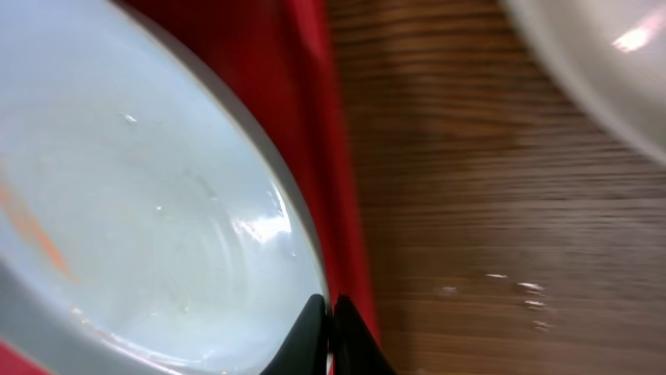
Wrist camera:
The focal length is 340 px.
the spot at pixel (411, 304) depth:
5.5 inches.
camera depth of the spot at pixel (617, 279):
4.7 inches.
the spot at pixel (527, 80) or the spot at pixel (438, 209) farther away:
The spot at pixel (438, 209).
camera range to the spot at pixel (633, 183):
4.0 inches.
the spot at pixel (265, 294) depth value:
4.6 inches.
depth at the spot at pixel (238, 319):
4.9 inches.
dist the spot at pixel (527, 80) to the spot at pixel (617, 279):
3.2 inches.
